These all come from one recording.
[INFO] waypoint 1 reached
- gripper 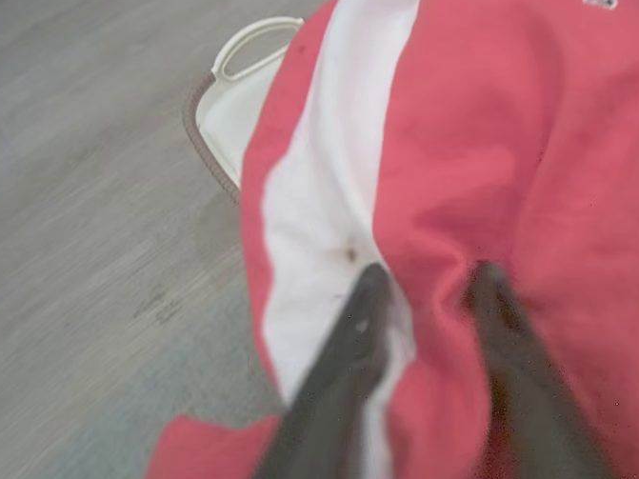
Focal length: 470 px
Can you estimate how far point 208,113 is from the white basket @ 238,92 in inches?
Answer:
1.7 in
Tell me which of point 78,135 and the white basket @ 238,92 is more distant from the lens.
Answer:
point 78,135
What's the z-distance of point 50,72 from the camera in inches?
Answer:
35.3 in
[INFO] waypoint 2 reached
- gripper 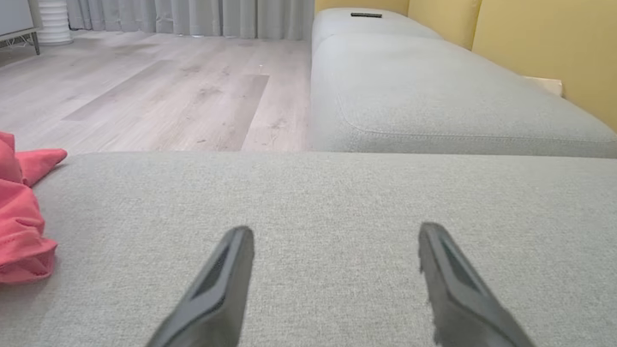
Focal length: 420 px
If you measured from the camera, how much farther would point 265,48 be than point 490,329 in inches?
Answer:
131.7 in
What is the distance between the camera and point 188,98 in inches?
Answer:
80.9 in
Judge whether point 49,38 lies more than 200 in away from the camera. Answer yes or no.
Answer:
no
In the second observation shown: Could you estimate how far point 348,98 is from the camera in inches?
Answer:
34.1 in
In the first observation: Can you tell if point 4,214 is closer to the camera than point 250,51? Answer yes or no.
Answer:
no
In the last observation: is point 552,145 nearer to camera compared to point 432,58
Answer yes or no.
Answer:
yes
